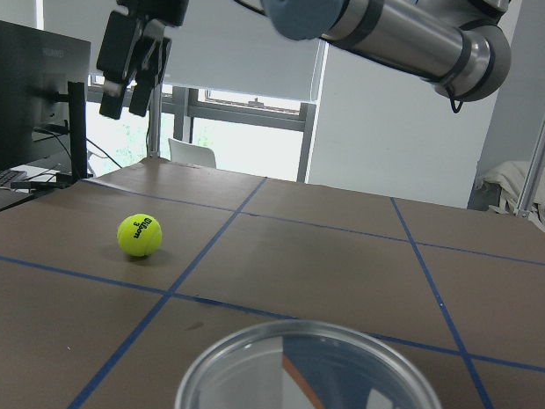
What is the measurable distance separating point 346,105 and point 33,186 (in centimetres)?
165.9

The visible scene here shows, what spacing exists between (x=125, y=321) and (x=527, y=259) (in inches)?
33.39

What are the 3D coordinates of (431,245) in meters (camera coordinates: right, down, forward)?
(0.349, 0.091, 0.900)

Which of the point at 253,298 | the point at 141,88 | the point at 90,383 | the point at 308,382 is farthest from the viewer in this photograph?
the point at 253,298

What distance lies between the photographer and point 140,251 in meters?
0.637

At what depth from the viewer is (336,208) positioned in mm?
1069

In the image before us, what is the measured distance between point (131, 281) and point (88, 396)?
0.223m

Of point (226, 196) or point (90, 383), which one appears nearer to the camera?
point (90, 383)

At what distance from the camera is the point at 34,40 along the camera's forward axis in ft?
3.056

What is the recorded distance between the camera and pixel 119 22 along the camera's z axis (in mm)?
424

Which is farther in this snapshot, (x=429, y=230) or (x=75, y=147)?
(x=75, y=147)

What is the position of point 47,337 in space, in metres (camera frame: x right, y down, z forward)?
(-0.249, 0.146, 0.447)

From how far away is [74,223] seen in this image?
29.72 inches

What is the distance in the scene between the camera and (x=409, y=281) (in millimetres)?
712

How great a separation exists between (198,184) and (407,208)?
59.3cm

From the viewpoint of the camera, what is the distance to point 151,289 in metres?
0.571

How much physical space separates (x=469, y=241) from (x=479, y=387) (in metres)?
0.561

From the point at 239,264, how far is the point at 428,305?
30.7 cm

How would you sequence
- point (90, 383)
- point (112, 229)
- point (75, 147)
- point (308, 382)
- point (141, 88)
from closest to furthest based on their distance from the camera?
point (90, 383) → point (308, 382) → point (141, 88) → point (112, 229) → point (75, 147)

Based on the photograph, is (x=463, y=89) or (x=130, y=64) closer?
(x=130, y=64)

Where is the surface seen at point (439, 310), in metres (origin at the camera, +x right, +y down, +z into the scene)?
(0.254, 0.163, 0.624)

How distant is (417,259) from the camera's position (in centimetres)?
81.6

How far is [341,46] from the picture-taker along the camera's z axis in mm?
488
